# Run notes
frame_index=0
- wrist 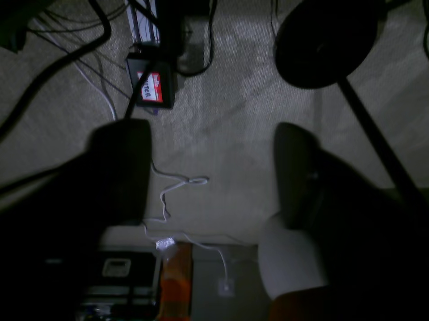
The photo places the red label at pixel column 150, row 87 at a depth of 0.612 meters.
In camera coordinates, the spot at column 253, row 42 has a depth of 0.591 meters.
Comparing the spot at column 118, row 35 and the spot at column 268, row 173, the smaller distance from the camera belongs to the spot at column 118, row 35.
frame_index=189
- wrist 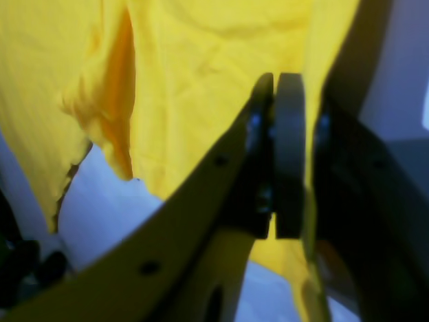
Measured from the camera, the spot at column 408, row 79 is 0.093 meters away.
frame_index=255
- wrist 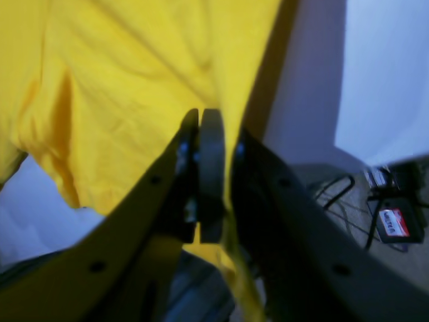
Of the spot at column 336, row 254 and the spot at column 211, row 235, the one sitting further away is the spot at column 211, row 235.
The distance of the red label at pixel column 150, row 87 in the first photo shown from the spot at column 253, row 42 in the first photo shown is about 0.275 meters.
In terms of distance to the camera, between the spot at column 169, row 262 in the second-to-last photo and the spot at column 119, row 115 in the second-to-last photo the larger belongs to the spot at column 119, row 115 in the second-to-last photo.
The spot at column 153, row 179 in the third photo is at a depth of 0.083 meters.
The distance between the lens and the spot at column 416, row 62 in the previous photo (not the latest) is 0.093 meters.
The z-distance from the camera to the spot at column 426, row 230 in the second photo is 0.058 meters.
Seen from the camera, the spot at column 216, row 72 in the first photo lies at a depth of 0.648 meters.
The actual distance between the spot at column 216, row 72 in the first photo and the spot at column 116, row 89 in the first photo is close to 0.289 meters.
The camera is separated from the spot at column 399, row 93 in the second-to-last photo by 0.094 meters.
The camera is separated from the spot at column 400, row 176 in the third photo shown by 0.760 meters.
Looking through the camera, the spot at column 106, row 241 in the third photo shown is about 0.064 meters away.
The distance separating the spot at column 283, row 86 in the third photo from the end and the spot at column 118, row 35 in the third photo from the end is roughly 0.444 meters.
